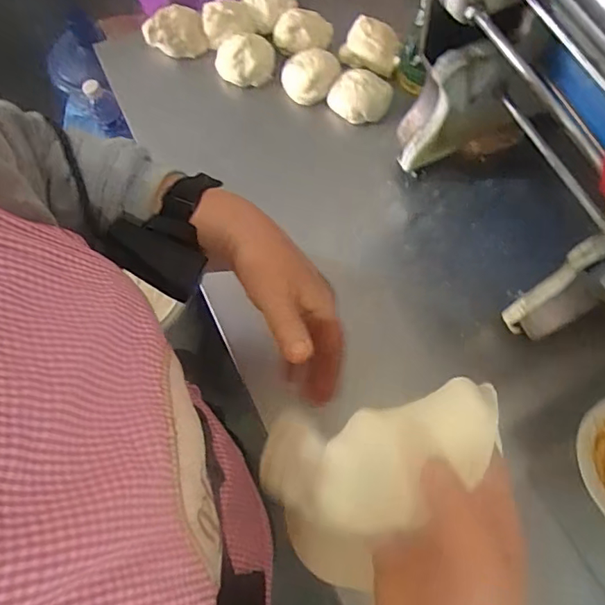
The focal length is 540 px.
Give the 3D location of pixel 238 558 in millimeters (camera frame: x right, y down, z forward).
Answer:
(-41, 164, 349)

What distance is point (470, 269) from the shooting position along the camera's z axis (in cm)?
62.5

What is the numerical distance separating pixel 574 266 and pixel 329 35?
45.5cm

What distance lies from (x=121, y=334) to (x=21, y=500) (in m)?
0.108

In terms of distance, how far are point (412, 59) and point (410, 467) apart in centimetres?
54.6

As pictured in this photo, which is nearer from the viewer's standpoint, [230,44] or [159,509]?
[159,509]

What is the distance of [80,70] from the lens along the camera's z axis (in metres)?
1.219

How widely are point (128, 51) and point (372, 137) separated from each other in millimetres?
353

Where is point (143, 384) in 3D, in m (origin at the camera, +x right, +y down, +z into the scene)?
(-0.082, 0.042, 0.281)

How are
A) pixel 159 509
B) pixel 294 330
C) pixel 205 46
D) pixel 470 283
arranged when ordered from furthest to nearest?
pixel 205 46, pixel 470 283, pixel 294 330, pixel 159 509

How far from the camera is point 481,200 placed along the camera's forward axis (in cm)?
64.9

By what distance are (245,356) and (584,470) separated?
1.098ft

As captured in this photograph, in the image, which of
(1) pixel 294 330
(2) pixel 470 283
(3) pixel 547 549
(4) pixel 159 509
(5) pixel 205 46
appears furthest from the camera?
(5) pixel 205 46

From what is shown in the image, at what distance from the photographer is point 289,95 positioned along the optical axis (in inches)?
27.45

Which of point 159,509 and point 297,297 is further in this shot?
point 297,297

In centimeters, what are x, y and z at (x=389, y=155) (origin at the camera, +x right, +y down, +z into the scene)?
(10.6, -17.9, 65.7)

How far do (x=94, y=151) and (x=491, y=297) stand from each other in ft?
1.414

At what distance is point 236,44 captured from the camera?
667 mm

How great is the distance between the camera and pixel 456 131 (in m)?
0.603

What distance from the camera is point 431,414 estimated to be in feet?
0.925

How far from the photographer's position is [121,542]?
22.5 cm

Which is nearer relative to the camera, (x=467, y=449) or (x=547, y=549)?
(x=467, y=449)

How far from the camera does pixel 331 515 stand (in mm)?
266
